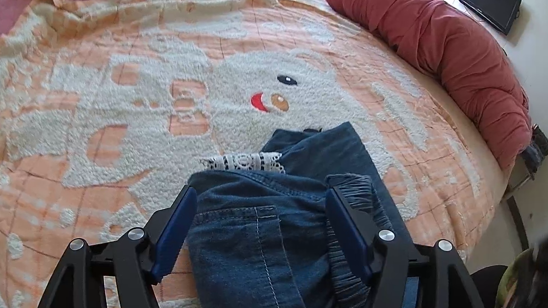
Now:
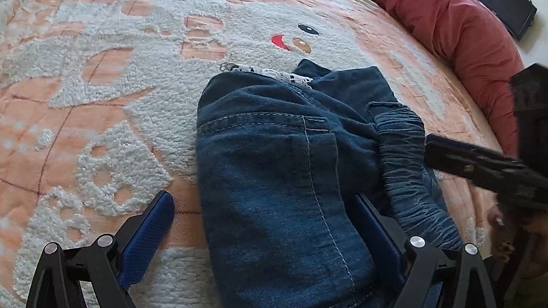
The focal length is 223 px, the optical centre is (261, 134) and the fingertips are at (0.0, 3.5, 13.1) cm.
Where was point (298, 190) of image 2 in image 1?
[251, 264]
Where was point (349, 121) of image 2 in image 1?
[301, 200]
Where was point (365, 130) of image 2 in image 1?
[315, 207]
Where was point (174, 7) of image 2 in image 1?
[159, 72]
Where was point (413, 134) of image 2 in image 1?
[358, 206]
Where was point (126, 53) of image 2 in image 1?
[122, 131]
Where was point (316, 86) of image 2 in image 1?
[285, 161]
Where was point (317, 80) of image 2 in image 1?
[286, 154]
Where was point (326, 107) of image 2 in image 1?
[286, 187]
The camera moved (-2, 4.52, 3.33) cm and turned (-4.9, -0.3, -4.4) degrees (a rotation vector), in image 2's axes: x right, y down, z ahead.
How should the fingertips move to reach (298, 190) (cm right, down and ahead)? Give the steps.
Match in image 1: (251, 264)
Lens distortion: too large to triangulate
Estimated depth ≈ 9.4 cm
Right of the camera = (x - centre x) × depth / focal length = (298 - 261) × 9.4 / 223 = 1.6 cm
Down from the camera = (y - centre y) × depth / focal length = (190 - 134) × 9.4 / 223 = 2.4 cm
From the fingertips = (right, down, depth) - fingertips = (1.6, 2.4, 9.4) - (0.0, 3.5, 13.1) = (1.6, -1.1, -3.7) cm
Between the fingers? no
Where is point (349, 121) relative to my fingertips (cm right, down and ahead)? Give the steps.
Match in image 1: (301, 200)
Lens distortion: too large to triangulate
Estimated depth ≈ 12.3 cm
Right of the camera ≈ 5.2 cm
Down from the camera ≈ -0.7 cm
From the fingertips = (right, down, depth) - fingertips = (5.2, -0.7, 12.3) - (0.0, 3.5, 13.1) = (5.2, -4.2, -0.8) cm
Between the fingers? no
